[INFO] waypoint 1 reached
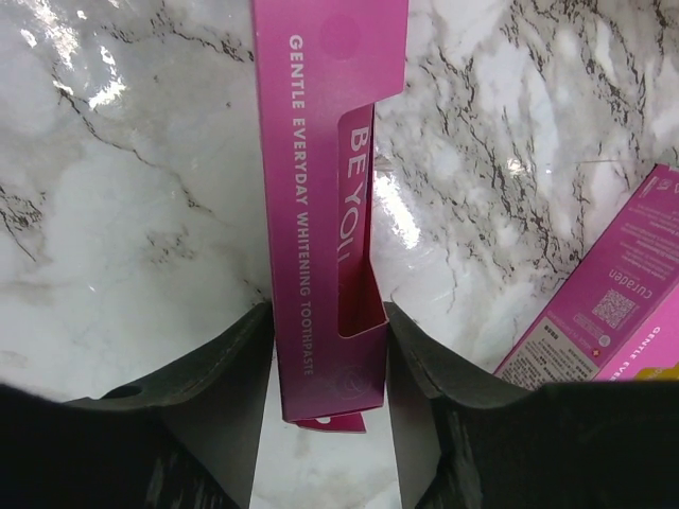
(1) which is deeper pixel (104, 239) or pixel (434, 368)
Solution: Pixel (104, 239)
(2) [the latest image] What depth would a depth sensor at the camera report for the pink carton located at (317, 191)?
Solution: Roughly 9.9 centimeters
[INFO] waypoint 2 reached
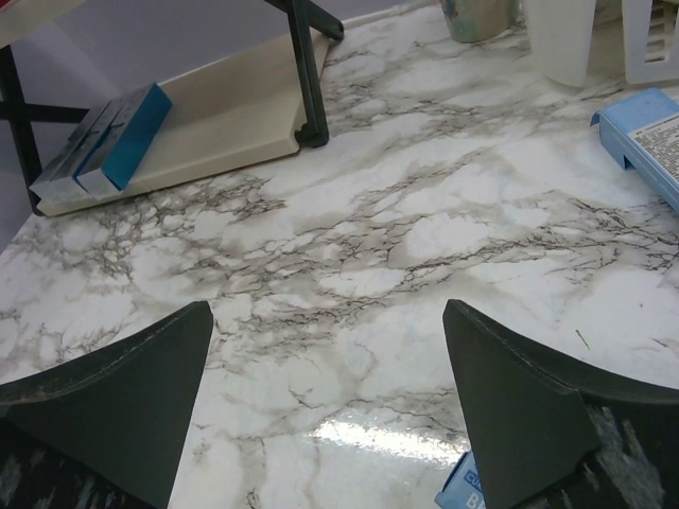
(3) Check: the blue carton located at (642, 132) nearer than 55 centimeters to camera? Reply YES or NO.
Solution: YES
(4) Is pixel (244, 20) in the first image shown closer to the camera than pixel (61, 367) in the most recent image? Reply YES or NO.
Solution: NO
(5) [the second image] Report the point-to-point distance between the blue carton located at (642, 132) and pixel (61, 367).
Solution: Roughly 32.7 centimeters
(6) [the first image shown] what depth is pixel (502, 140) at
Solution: Roughly 14.3 centimeters
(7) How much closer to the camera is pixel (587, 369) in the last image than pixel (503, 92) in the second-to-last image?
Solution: 5.2 centimeters
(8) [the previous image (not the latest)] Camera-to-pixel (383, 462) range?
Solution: Roughly 20.3 centimeters
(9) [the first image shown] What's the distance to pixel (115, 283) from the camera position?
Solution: Roughly 13.7 centimeters
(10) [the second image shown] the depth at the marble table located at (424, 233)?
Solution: Roughly 33.5 centimeters
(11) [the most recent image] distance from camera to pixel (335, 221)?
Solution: Roughly 38.5 centimeters
